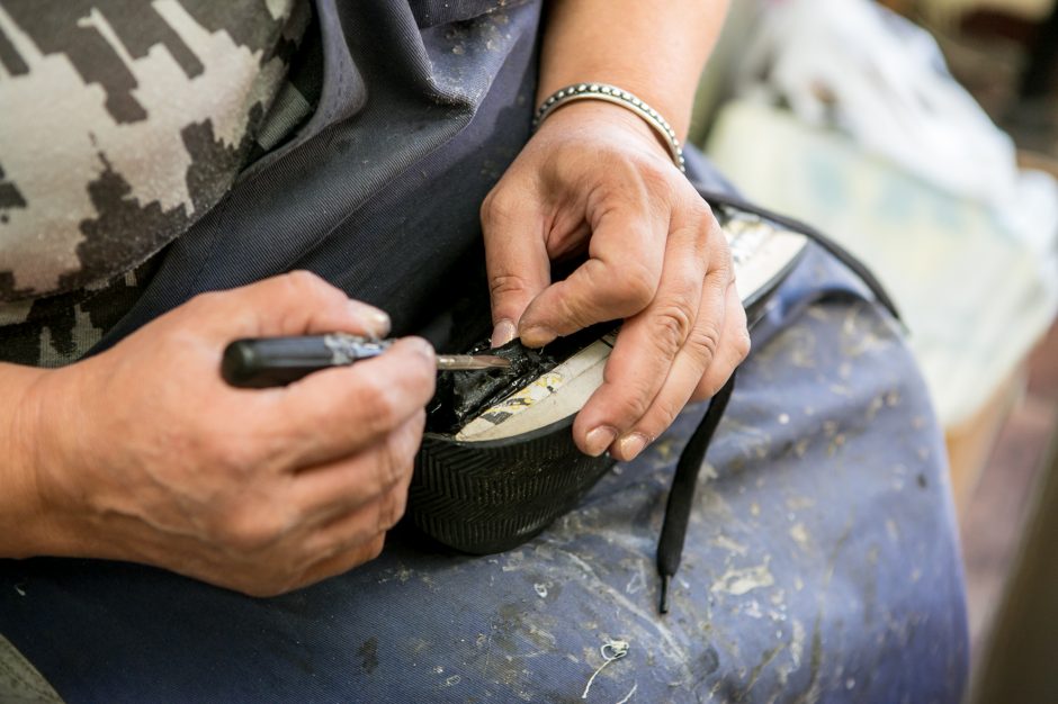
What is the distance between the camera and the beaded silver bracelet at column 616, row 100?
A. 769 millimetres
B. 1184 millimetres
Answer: A
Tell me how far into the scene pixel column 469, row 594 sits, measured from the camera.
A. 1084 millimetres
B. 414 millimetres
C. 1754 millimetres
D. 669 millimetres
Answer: D
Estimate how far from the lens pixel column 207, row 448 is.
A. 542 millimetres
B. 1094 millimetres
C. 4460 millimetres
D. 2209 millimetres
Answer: A
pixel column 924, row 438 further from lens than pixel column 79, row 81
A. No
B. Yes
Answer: B
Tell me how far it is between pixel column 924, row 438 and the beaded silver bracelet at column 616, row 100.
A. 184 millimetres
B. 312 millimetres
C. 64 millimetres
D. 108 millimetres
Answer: B
